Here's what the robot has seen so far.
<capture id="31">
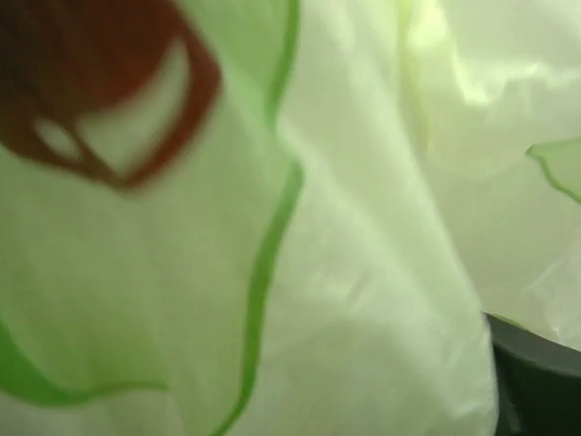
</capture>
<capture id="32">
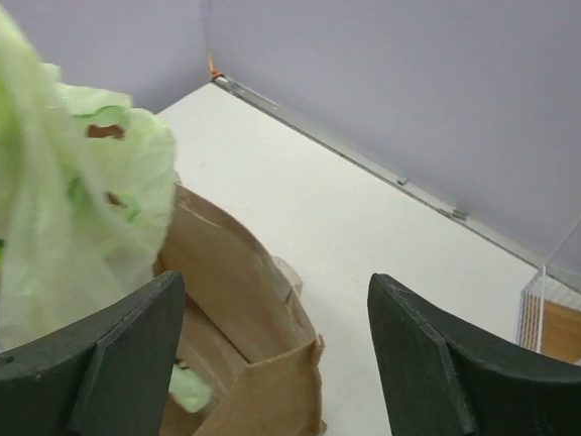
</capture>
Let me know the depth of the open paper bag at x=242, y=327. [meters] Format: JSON {"answer_m": 0.570}
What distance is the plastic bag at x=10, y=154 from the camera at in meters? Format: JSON {"answer_m": 0.163}
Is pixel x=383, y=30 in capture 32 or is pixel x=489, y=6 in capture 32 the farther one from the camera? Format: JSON {"answer": "pixel x=383, y=30 in capture 32"}
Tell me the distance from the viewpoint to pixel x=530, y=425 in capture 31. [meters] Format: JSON {"answer_m": 0.069}
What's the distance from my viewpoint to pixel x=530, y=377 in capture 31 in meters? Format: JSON {"answer_m": 0.069}
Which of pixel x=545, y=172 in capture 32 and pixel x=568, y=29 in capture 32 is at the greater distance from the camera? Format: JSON {"answer": "pixel x=545, y=172 in capture 32"}
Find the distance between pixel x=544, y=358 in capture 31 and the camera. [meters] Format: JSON {"answer_m": 0.074}
